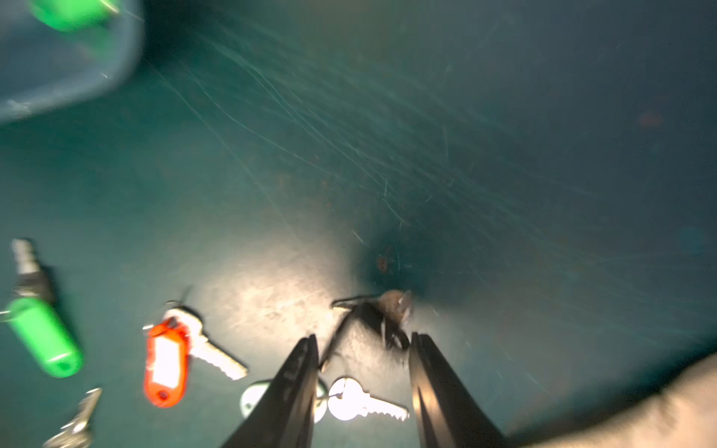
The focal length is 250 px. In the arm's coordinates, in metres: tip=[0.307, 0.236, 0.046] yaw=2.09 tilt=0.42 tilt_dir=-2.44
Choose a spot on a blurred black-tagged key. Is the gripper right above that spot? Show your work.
Blurred black-tagged key: at (382, 316)
Spot straight below the gripper: (371, 324)
Error right in the image ≈ 0.005 m
Error up in the image ≈ 0.003 m
Image right, in the arm's axes = (cos(yaw), sin(yaw)) = (cos(2.09), sin(2.09)) = (-0.496, 0.868)
Image up, in the arm's axes = (-sin(yaw), cos(yaw)) = (-0.868, -0.496)
Move = error right * image right + error up * image up = 0.005 * (-0.496, 0.868) + 0.003 * (-0.868, -0.496) = (-0.005, 0.003) m
New position = tip + move = (0.307, 0.236) + (-0.005, 0.003) = (0.302, 0.239) m
Length of the move = sqrt((-0.005)^2 + 0.003^2) = 0.006 m
Lined up (within 0.02 m)? 0.006 < 0.02, so yes
